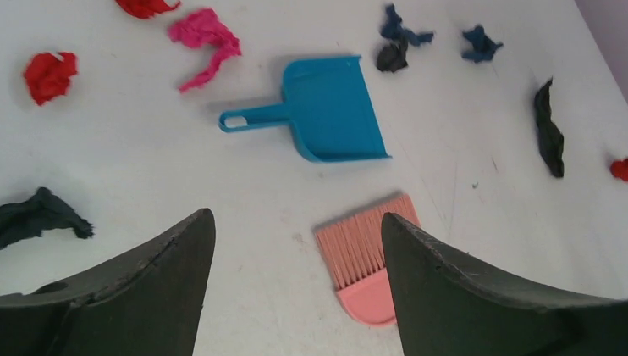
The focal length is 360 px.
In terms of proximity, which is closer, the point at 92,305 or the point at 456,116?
the point at 92,305

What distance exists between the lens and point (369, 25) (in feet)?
1.51

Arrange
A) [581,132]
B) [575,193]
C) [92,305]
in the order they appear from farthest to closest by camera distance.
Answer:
[581,132] > [575,193] > [92,305]

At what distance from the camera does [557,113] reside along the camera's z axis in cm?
54.0

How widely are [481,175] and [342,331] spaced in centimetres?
26.1

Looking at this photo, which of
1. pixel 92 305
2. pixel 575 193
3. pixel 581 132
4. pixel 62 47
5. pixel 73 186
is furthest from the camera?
pixel 581 132

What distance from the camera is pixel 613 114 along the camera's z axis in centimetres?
58.3

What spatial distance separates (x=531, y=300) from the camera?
0.07m

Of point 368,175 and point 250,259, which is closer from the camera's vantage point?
point 250,259

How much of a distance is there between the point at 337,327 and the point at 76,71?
34.4 centimetres

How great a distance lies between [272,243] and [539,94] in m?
0.43

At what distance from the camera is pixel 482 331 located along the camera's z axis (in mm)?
71

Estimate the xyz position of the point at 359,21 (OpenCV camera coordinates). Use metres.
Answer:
(0.056, -0.195, 0.456)

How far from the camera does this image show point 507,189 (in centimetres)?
47.1

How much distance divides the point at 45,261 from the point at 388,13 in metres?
0.46

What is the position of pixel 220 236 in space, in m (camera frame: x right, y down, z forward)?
(-0.087, 0.055, 0.336)

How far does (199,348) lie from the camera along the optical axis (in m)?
0.31

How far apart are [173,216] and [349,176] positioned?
18.4 centimetres

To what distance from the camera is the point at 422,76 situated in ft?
1.54

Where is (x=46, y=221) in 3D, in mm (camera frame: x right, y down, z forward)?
(-207, 34, 271)

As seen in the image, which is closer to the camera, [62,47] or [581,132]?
[62,47]

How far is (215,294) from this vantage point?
32.2 cm

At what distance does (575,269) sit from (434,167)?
236mm
